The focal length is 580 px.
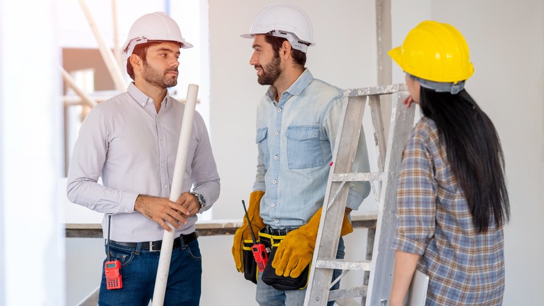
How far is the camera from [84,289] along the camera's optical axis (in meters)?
4.15

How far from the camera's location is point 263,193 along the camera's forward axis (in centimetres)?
250

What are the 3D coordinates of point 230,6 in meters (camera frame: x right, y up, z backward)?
(-0.29, 1.01, -3.97)

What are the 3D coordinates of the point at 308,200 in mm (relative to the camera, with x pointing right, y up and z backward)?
(139, -179, -2189)

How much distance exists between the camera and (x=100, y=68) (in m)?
12.4

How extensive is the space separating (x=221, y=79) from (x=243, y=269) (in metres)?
1.84

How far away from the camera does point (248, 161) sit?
405 centimetres

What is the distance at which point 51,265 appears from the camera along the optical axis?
3480mm

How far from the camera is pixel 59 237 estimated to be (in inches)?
137

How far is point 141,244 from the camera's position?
215 cm

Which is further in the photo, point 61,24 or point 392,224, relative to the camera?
point 61,24

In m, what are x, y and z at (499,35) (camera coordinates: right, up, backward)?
(1.32, 0.68, -3.37)

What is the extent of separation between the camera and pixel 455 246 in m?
1.54

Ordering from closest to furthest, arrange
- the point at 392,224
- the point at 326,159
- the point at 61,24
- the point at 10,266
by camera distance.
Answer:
1. the point at 392,224
2. the point at 326,159
3. the point at 10,266
4. the point at 61,24

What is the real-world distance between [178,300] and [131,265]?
27cm

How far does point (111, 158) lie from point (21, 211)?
4.23 ft

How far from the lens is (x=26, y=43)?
10.8 ft

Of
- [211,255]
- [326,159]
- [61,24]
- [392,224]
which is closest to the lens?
[392,224]

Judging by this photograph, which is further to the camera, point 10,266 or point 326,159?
point 10,266

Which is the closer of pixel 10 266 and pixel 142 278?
pixel 142 278

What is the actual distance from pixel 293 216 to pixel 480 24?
2039 mm

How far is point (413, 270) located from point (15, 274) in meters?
2.39

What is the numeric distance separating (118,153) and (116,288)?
0.50 m
